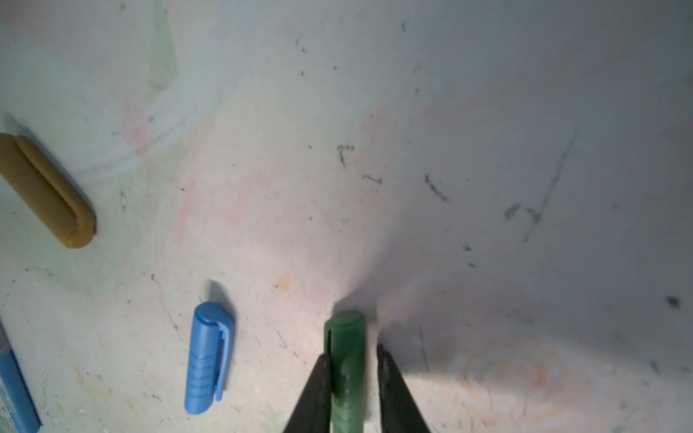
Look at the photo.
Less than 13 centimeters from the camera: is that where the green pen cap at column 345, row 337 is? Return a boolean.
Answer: true
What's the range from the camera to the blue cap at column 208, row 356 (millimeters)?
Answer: ~109 millimeters
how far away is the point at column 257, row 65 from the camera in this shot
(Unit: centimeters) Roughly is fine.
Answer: ~8 centimeters
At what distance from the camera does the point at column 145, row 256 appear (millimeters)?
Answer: ~118 millimeters
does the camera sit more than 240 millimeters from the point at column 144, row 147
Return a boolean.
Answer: false
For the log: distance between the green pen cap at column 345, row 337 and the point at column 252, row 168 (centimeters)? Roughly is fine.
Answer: ~7 centimeters
